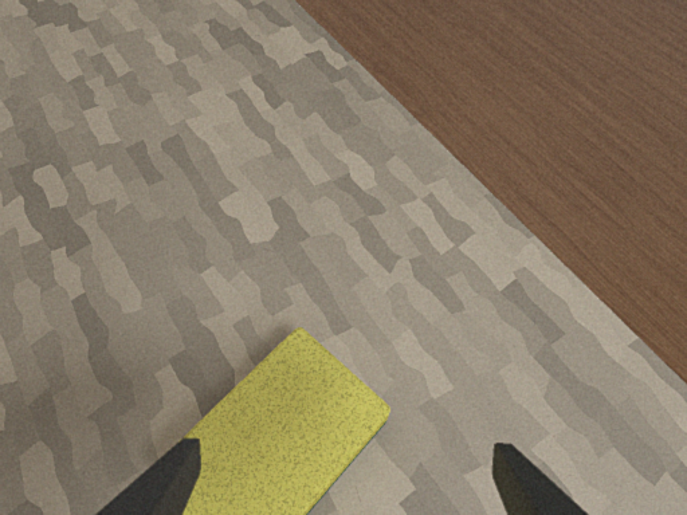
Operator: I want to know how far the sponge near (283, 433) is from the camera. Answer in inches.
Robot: 9.9 in
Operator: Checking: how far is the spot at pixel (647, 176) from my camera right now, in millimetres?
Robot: 1371 mm
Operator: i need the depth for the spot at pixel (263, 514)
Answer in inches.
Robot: 9.1 in
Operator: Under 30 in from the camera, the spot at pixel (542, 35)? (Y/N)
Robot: N
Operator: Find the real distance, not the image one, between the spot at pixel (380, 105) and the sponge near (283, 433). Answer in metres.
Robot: 0.268 m
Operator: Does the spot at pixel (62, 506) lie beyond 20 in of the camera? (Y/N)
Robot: N
